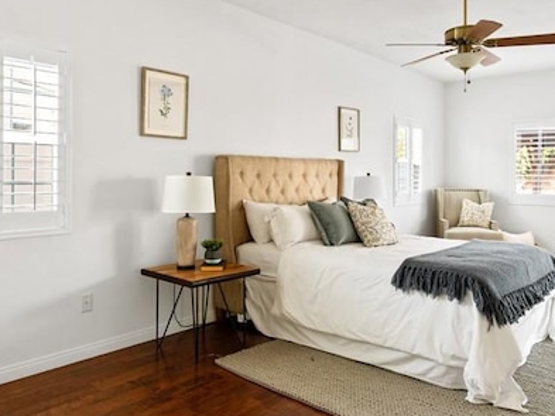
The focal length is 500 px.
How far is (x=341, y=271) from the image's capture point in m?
3.39

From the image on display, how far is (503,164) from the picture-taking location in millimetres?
7111

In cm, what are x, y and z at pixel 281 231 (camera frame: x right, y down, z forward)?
(4, 19, 395)

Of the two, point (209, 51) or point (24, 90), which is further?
point (209, 51)

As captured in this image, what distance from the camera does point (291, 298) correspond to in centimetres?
363

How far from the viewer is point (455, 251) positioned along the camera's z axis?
3382mm

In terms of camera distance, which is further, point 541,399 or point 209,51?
point 209,51

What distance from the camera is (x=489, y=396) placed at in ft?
8.67

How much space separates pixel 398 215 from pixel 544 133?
7.58 ft

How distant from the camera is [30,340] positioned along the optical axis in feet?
10.3

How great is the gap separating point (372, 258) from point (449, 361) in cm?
86

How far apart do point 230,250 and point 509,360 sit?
223 cm

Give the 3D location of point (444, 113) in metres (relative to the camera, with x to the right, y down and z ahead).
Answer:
(2.55, -1.45, 7.64)

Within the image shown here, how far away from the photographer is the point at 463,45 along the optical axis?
3.57 metres

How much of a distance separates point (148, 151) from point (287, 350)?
1.75 meters

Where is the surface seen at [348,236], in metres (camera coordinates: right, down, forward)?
(0.57, 0.23, 4.02)

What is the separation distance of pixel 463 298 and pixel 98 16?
9.62ft

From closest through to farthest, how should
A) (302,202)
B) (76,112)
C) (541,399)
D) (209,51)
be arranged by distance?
(541,399) < (76,112) < (209,51) < (302,202)

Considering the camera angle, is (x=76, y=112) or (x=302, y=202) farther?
(x=302, y=202)

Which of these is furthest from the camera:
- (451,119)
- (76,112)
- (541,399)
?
(451,119)

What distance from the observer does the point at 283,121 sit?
4.82m

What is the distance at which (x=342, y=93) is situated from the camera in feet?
18.2

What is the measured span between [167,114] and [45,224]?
1.19 metres
